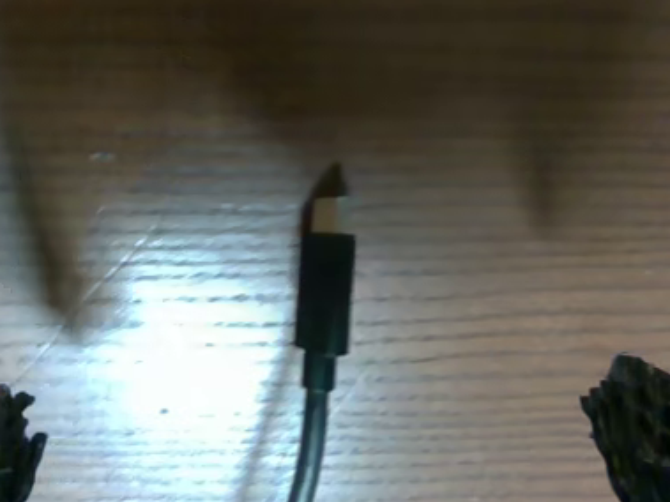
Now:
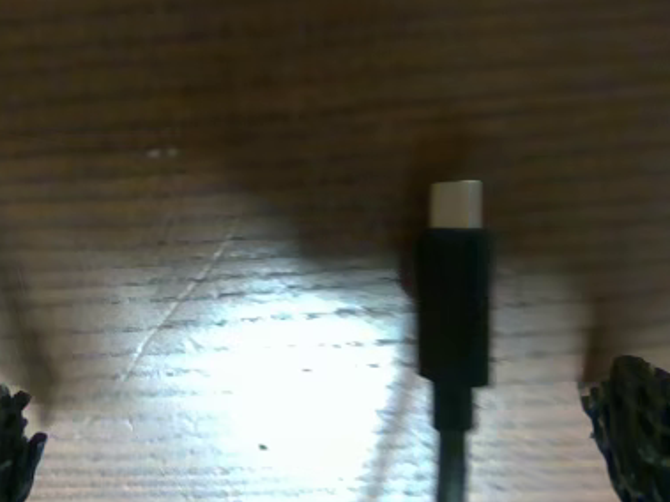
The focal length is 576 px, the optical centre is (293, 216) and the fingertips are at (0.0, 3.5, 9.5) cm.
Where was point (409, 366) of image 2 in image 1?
[290, 345]
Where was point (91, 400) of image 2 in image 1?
[15, 364]
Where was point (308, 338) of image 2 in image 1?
[208, 318]
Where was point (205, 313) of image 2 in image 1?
[124, 293]
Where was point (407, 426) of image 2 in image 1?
[286, 397]
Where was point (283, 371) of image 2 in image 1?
[186, 344]
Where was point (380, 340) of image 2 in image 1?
[268, 322]
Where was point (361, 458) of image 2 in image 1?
[247, 423]
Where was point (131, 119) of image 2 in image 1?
[80, 126]
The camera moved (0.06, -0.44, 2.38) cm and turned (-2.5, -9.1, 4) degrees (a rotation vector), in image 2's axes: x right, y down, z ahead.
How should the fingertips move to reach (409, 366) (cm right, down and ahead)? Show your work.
In image 1: (290, 345)
Lens distortion: small
Corrected for the turn = (290, 345) rotated by (2.5, 9.1, -4) degrees = (390, 317)
Shift in y = 317 - 366 = -49 px
Pixels from centre = 317 - 216 = 101 px
Depth = (focal length · move down - pixels from centre · move ahead) / shift = (576 · (-0.44) - 101 · 2.38) / (-49) = (-253.44 - 240.38) / (-49) = -493.82 / (-49) = 10.1 cm
Right of the camera = (x - centre x) · depth / focal length = (409 - 293) · 10.1 / 576 = 2.0 cm
Down from the camera = (y - centre y) · depth / focal length = (366 - 216) · 10.1 / 576 = 2.6 cm
Offset = (right, down, depth) - fingertips = (2.0, 2.6, 10.1) - (0.0, 3.5, 9.5) = (2.0, -0.9, 0.6) cm
Between the fingers? maybe
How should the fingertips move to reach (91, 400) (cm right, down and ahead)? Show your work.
In image 1: (15, 364)
Lens distortion: small
Corrected for the turn = (15, 364) rotated by (2.5, 9.1, -4) degrees = (132, 344)
Shift in y = 344 - 400 = -56 px
Pixels from centre = 344 - 216 = 128 px
Depth = (focal length · move down - pixels from centre · move ahead) / shift = (576 · (-0.44) - 128 · 2.38) / (-56) = (-253.44 - 304.64) / (-56) = -558.08 / (-56) = 10.0 cm
Right of the camera = (x - centre x) · depth / focal length = (91 - 293) · 10.0 / 576 = -3.5 cm
Down from the camera = (y - centre y) · depth / focal length = (400 - 216) · 10.0 / 576 = 3.2 cm
Offset = (right, down, depth) - fingertips = (-3.5, 3.2, 10.0) - (0.0, 3.5, 9.5) = (-3.5, -0.3, 0.5) cm
Between the fingers? maybe
